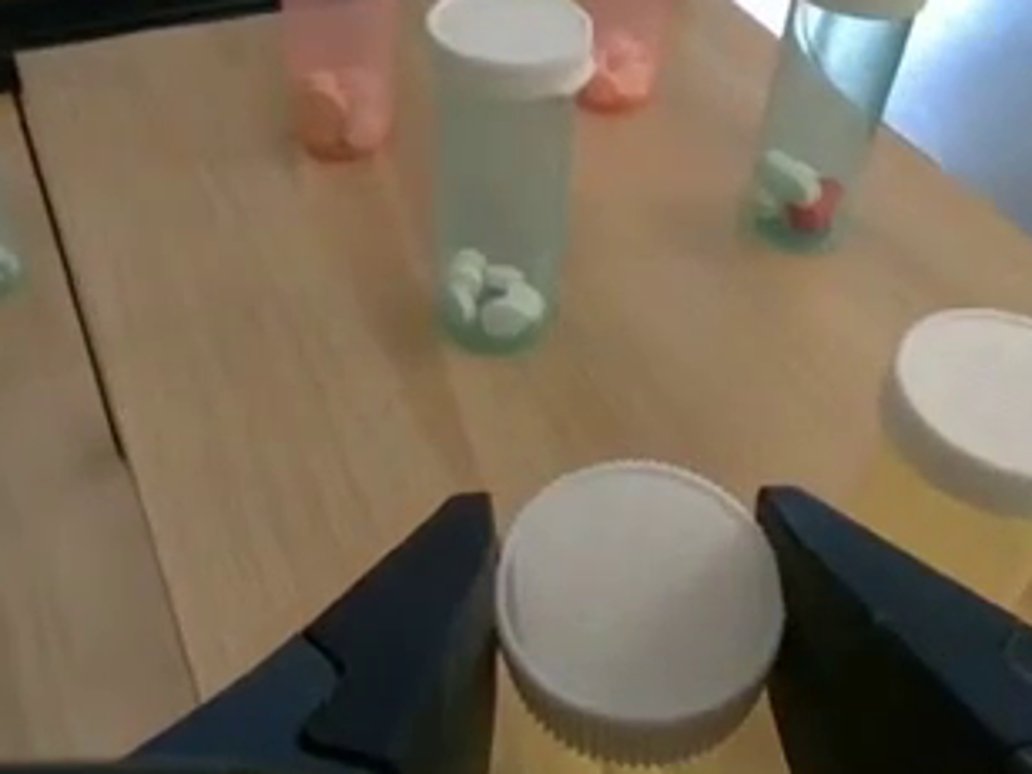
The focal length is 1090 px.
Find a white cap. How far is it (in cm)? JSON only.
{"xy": [634, 567], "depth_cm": 9.6}
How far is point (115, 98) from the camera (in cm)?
26.2
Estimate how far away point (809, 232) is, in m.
0.234
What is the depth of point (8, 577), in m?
0.331
